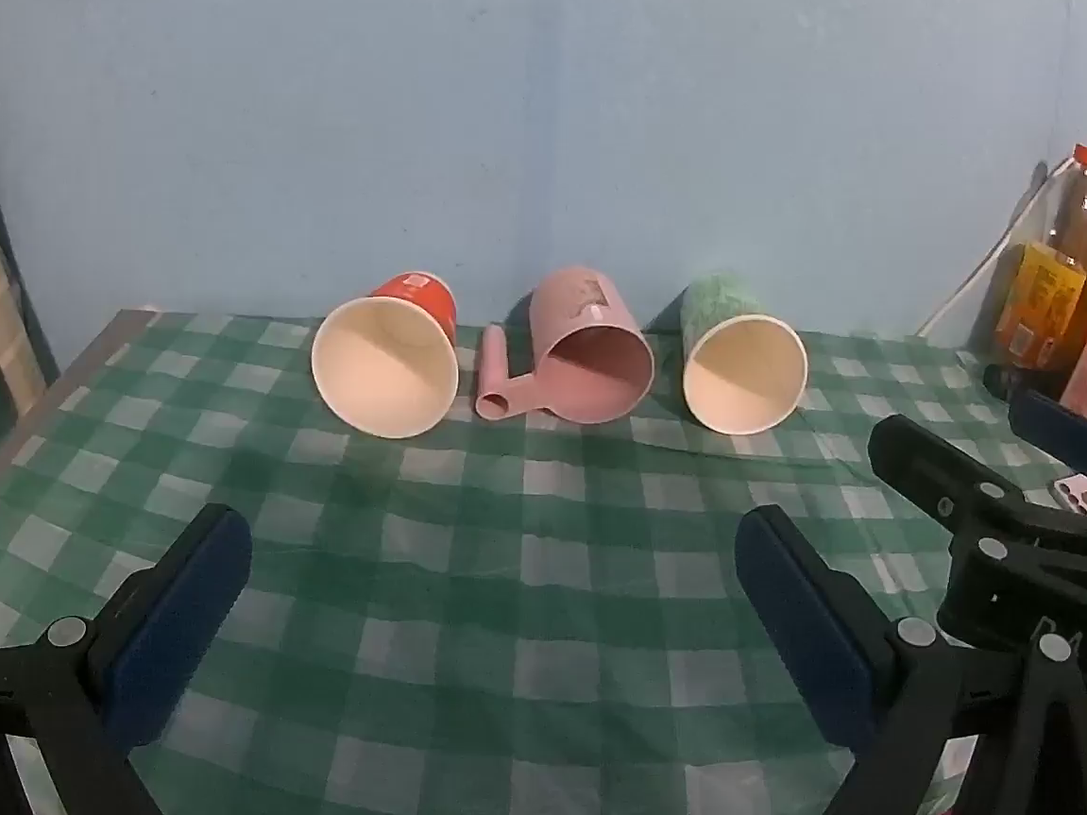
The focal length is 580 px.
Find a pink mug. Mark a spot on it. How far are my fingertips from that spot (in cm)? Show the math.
Where the fingertips would meet: pixel (490, 488), depth ≈ 13.1 cm
Pink mug: pixel (590, 354), depth ≈ 39.4 cm
Forward = object depth − fingertip depth = 39.4 − 13.1 = 26.3 cm
Right of the fingertips ≈ 6.8 cm
Down from the fingertips ≈ -2.3 cm
Distance = √(forward² + right² + down²) = √(26.3² + 6.8² + (-2.3)²) = 27.3 cm
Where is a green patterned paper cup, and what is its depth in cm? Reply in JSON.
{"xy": [742, 359], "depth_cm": 40.0}
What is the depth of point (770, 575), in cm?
8.7
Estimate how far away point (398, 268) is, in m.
0.449
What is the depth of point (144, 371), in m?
0.375
